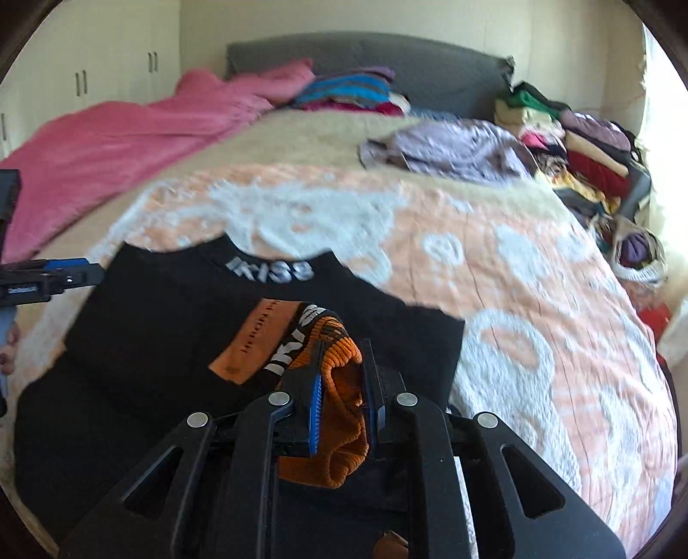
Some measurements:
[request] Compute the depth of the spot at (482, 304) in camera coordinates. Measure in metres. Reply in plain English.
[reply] The spot at (482, 304) appears at a camera distance of 0.261 m.
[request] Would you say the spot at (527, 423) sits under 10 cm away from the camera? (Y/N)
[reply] N.
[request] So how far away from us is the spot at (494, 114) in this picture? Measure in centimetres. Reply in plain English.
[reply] The spot at (494, 114) sits 133.3 cm from the camera.
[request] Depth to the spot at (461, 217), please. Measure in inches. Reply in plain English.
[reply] The estimated depth of the spot at (461, 217) from the camera is 15.6 in.
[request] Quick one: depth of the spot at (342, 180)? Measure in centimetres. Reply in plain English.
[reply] The camera is separated from the spot at (342, 180) by 47.3 cm.
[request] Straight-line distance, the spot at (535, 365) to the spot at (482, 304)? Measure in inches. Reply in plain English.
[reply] The distance separating the spot at (535, 365) and the spot at (482, 304) is roughly 3.6 in.
